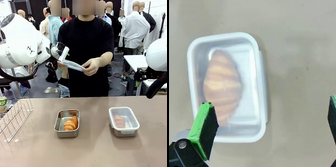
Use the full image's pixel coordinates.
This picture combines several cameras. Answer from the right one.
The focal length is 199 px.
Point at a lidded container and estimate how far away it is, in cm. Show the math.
Position in the image: (228, 87)
Edge pixels: (222, 34), (233, 142)
Size in the image = sqrt((233 - 222)**2 + (142 - 34)**2) = 109 px
Physical size ~ 20.6 cm
Depth = focal length * physical size / size in the image = 199 * 20.6 / 109 = 37.6 cm
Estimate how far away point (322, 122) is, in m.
0.370
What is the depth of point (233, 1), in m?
0.392
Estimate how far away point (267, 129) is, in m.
0.384
